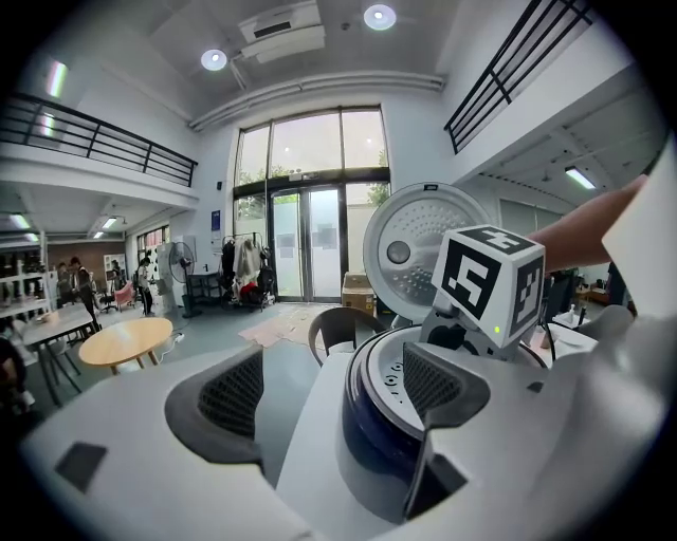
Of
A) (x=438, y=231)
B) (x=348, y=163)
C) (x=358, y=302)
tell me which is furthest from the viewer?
(x=348, y=163)

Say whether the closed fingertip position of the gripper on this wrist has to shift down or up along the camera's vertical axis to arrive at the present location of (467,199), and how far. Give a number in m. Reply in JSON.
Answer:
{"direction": "up", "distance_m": 0.192}

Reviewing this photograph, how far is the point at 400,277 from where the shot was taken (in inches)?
12.33

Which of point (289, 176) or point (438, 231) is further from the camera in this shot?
point (289, 176)

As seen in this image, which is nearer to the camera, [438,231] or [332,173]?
[438,231]

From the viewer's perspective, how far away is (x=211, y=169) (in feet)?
11.218

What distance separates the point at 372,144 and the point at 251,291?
14.326 feet

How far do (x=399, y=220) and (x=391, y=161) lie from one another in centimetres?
363.3

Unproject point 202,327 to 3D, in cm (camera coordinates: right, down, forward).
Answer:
(-256.4, 111.1, 244.6)

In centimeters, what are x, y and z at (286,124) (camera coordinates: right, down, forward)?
(-139.5, -394.2, 340.0)

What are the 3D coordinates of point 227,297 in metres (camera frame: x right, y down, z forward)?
(-2.718, 0.713, 3.534)

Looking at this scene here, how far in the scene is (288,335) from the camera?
2324 millimetres

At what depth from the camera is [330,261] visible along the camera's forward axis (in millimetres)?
3592

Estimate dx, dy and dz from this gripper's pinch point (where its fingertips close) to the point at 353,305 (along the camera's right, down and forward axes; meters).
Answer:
(0.257, 0.553, 2.473)

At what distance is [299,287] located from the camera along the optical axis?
12.340 feet

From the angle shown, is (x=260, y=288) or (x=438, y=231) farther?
(x=260, y=288)

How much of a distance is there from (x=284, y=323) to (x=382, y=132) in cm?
473.5

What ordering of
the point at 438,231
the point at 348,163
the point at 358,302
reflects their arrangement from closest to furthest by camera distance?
the point at 438,231 → the point at 358,302 → the point at 348,163

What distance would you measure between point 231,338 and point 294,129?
16.270 feet

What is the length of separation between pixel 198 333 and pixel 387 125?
5.723 meters

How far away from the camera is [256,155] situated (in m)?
3.593

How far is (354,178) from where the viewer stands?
328.5cm

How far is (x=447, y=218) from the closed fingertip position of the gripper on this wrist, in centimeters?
31.3

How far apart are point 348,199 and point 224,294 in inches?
149.89

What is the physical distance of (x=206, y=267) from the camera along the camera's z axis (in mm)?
3741

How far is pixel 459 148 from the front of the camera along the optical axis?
2.482m

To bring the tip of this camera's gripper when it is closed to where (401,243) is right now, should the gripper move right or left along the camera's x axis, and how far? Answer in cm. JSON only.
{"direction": "right", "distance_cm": 12.0}
